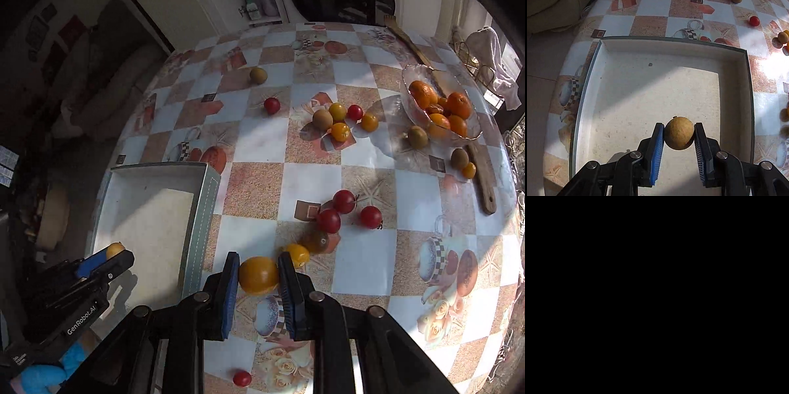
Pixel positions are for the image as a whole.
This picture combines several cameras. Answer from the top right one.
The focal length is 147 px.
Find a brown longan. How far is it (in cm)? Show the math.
Pixel: (679, 132)
Endpoints: (678, 150), (680, 116)
Apparent size = √((680 − 678)² + (150 − 116)²) = 34 px
Real size ≈ 2.7 cm
Depth = focal length × real size / apparent size = 147 × 2.7 / 34 = 11.7 cm
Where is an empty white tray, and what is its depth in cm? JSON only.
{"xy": [748, 93], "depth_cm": 17.6}
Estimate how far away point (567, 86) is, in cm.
18.5
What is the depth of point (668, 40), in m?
0.190
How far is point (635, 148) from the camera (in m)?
0.168
